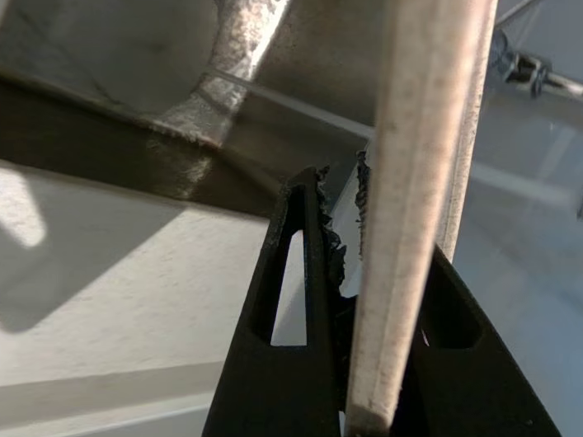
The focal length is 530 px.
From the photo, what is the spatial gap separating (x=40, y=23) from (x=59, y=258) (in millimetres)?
218

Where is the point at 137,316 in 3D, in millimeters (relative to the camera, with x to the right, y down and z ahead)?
(-130, 82, 448)

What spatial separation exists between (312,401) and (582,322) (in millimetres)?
564

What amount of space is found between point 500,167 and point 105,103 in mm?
432

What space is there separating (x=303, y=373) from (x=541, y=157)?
0.567 metres

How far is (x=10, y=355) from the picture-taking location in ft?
1.236

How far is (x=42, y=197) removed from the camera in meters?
0.337

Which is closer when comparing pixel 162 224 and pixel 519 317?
pixel 162 224

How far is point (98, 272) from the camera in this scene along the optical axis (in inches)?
15.71

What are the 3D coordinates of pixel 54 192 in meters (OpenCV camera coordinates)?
(-0.154, -0.017, 0.343)

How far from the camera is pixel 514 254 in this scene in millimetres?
579

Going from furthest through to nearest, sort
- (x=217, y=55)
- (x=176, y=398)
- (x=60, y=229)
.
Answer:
(x=217, y=55)
(x=176, y=398)
(x=60, y=229)

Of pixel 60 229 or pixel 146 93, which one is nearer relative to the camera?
pixel 60 229

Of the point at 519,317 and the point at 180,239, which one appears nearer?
the point at 180,239

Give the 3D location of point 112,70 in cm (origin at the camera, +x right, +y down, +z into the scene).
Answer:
(-17.6, -14.5, 51.5)

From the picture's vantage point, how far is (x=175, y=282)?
462mm

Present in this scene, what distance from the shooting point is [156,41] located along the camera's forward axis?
20.99 inches

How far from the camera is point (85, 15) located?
0.468 metres

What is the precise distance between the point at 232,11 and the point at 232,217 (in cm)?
26.1

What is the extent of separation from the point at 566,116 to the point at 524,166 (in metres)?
0.066

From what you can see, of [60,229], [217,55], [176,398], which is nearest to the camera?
[60,229]

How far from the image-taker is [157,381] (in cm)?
47.3

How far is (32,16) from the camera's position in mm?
446
